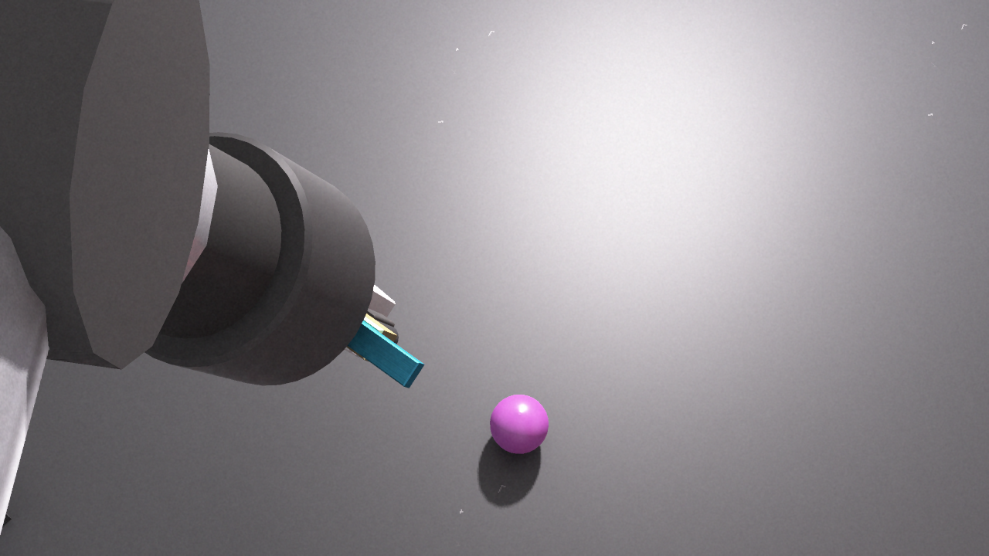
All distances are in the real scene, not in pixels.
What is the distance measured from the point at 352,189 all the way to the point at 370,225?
0.03m

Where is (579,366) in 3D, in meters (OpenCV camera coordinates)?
(0.043, 0.045, 0.700)

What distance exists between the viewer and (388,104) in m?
0.77

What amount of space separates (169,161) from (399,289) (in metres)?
0.37

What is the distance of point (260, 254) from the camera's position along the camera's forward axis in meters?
0.43

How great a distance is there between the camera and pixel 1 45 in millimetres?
292

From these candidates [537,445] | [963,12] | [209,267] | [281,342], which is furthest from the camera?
[963,12]

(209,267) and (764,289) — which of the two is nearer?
(209,267)

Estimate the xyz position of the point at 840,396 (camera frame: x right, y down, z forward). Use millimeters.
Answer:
(173, 59, 693)

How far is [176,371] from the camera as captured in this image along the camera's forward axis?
0.70 metres

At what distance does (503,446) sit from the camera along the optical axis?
0.66m

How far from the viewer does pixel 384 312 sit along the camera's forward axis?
554mm

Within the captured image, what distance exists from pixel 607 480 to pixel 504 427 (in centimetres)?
5.9

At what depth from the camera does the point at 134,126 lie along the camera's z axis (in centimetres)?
32.1

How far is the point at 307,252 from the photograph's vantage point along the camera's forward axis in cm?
44.6

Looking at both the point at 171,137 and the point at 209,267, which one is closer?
the point at 171,137

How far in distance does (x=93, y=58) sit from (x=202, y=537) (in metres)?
0.41
